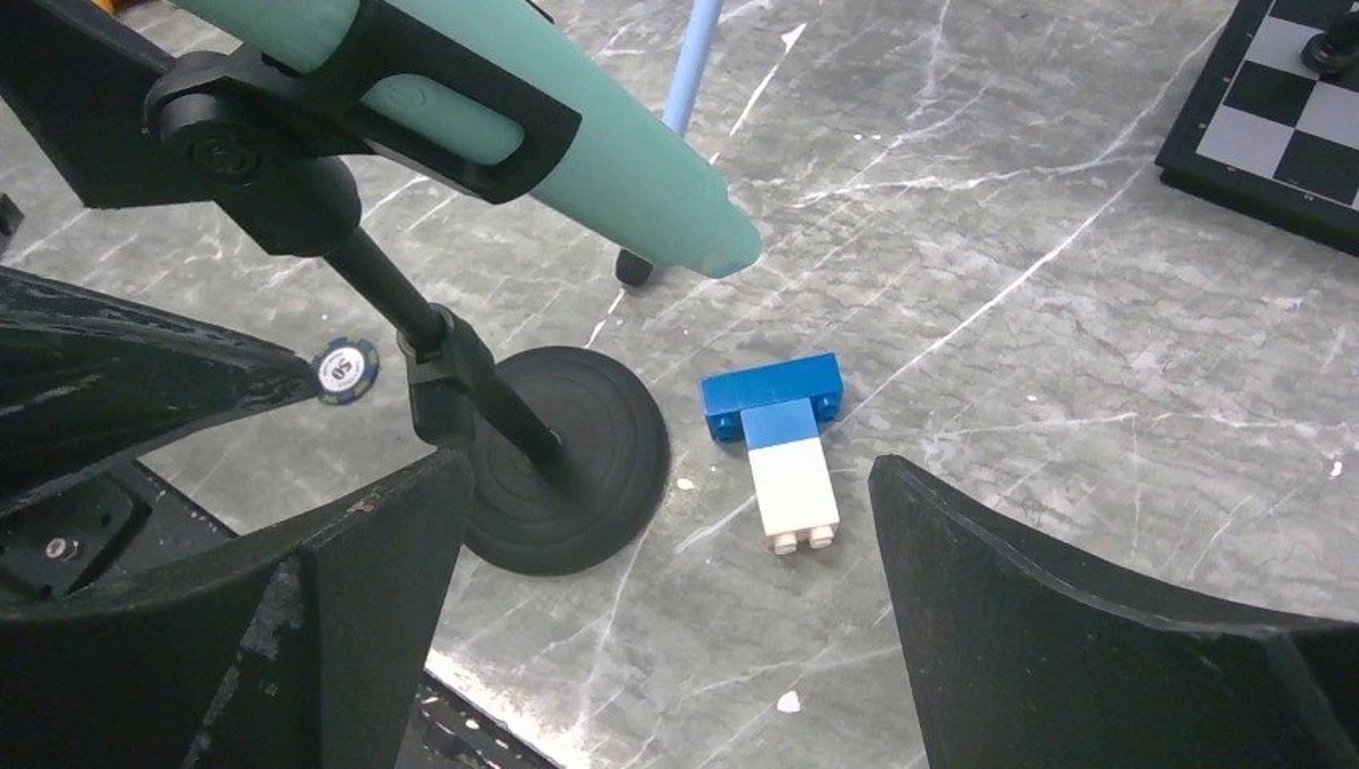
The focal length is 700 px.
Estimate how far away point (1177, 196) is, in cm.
36.7
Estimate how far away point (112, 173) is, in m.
0.213
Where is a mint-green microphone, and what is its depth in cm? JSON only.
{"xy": [635, 185], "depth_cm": 16.6}
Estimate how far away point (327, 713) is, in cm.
9.4
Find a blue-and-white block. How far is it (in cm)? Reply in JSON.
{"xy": [771, 404], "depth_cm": 31.4}
